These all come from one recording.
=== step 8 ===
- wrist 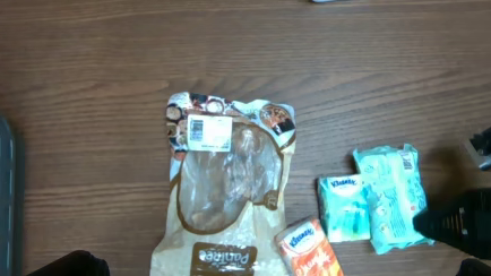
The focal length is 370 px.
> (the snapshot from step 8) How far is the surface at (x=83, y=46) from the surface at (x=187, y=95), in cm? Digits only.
15.2
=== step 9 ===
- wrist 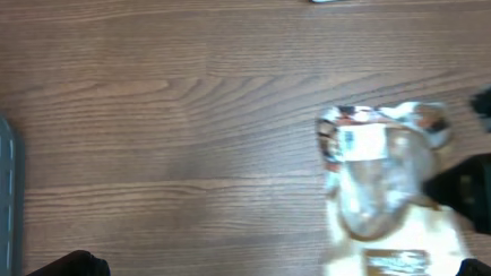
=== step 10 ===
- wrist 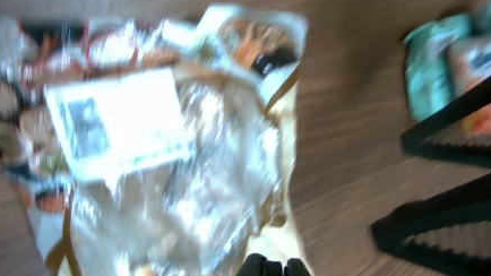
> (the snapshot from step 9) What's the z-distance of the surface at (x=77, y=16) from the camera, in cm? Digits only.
47.4
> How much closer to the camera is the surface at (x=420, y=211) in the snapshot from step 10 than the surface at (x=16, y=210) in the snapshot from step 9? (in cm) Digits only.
27.7
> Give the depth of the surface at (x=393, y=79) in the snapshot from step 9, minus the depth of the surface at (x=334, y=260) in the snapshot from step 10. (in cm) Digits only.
18.1
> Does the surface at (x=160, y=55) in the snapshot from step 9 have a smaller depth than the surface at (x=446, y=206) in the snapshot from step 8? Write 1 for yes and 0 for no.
0
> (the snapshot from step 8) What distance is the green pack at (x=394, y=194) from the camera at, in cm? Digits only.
40.8
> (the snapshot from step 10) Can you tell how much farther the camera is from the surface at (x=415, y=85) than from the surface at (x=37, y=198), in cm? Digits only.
12.0
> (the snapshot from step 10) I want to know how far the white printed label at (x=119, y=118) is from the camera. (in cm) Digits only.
15.9
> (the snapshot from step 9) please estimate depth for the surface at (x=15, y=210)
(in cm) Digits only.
42.2
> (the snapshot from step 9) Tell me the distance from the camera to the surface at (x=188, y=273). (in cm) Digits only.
42.4
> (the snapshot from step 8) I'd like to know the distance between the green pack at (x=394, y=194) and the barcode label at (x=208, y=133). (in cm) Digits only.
22.3
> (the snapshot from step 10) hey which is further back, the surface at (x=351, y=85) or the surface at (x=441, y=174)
surface at (x=441, y=174)
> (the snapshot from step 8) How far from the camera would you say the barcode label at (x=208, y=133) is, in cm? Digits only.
41.5
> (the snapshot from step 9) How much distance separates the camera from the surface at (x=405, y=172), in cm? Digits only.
43.7
